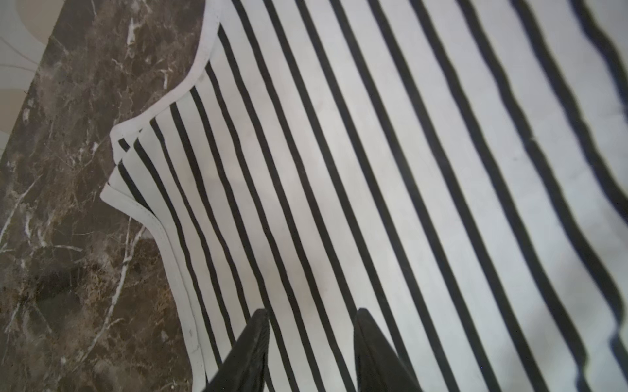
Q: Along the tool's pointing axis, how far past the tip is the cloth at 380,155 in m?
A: Estimated 0.058 metres.
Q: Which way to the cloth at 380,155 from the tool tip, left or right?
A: Looks like right.
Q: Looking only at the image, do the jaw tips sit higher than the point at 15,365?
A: Yes.
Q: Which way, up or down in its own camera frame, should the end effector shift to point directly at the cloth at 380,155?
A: I'd say up.
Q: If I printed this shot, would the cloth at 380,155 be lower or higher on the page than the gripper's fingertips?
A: In the shot, the cloth at 380,155 appears higher than the gripper's fingertips.
